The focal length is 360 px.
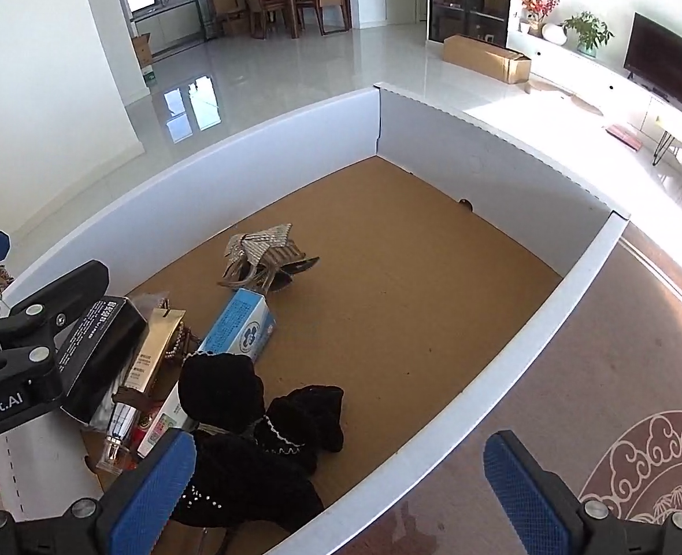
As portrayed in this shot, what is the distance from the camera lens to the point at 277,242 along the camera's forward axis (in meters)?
0.243

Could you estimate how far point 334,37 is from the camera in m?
3.248

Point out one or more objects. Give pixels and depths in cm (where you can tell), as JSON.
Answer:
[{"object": "black odor-bar box", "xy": [100, 350], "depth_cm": 20.8}, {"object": "white cardboard box", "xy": [533, 333], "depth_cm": 16.1}, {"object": "silver sequin bow", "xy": [262, 252], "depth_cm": 23.9}, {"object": "patterned brown rug", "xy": [678, 501]}, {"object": "blue-and-white carton", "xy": [241, 327], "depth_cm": 23.3}]

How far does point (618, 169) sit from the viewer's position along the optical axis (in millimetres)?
1449

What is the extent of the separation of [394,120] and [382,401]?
309 mm

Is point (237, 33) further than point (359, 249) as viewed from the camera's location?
Yes

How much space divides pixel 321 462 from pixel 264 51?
153.97 inches

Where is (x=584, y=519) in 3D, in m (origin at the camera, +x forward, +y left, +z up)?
(0.054, -0.058, -0.054)

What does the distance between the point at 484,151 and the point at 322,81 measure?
2.349 meters

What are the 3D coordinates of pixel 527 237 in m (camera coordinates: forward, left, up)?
(0.313, -0.180, 0.044)

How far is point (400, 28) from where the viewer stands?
345.4 centimetres

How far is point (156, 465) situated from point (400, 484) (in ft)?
0.309

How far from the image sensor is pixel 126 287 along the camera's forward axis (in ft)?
0.975

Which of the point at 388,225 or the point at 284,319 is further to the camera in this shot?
the point at 388,225

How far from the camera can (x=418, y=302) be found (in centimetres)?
28.3

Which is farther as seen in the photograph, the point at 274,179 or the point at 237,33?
the point at 237,33

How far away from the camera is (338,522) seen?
0.116 m

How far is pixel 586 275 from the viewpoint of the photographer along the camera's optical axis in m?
0.182
